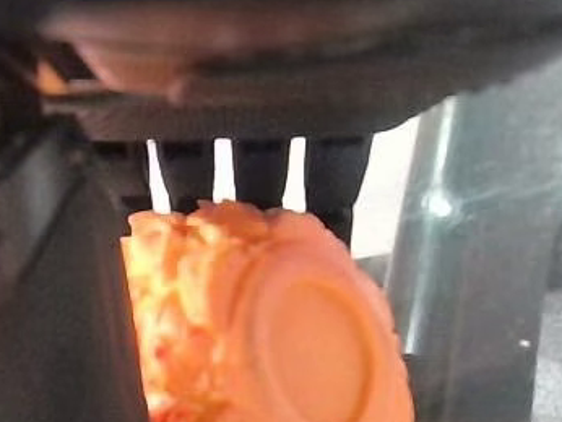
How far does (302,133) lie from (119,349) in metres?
0.047

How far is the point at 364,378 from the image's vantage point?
0.111m

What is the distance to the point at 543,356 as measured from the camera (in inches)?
5.84

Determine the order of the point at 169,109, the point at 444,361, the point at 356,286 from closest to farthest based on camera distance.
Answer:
the point at 169,109 < the point at 356,286 < the point at 444,361

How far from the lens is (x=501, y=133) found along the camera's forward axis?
0.703ft

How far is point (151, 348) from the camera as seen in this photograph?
0.305 feet

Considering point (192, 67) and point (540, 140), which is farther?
point (540, 140)

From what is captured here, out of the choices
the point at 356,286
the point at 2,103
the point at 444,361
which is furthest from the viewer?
the point at 444,361

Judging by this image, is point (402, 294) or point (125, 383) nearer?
point (125, 383)

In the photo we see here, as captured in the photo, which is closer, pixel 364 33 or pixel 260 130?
pixel 364 33

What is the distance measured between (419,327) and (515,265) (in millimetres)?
38

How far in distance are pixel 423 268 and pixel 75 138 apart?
168 mm

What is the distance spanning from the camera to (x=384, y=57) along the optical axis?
6.2 centimetres

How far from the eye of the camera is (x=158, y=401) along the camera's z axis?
0.090 metres

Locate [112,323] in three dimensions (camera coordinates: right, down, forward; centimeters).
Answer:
(-2.5, 1.7, 6.9)

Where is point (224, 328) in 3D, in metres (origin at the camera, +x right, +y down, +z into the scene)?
(-0.011, 0.023, 0.093)

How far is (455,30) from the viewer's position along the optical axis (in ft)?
0.197

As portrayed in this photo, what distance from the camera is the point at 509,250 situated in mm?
178

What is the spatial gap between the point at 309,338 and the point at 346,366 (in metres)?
0.013

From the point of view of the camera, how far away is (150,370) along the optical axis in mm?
92

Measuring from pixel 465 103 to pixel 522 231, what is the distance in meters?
0.084

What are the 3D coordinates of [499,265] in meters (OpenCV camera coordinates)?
(0.073, 0.019, 0.178)
